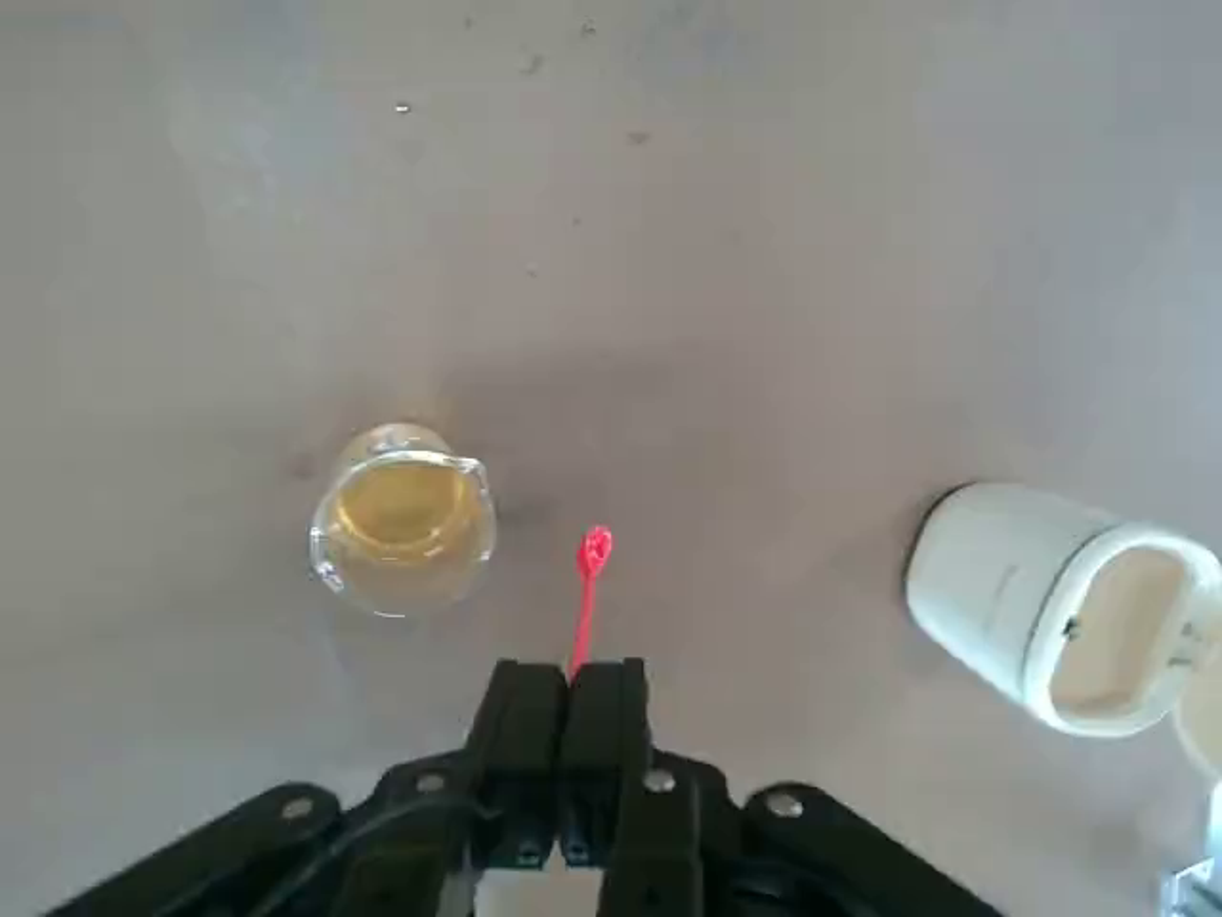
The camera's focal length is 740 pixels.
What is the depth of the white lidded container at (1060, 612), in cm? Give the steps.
True size ≈ 12.9 cm
Edges: (1038, 719), (1103, 513)
Apparent size = √((1103 - 1038)² + (719 - 513)²) = 216 px
Distance = focal length · true size / apparent size = 740 · 12.9 / 216 = 44.2 cm
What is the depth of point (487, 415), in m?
0.419
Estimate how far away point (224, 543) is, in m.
0.393
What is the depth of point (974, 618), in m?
0.467
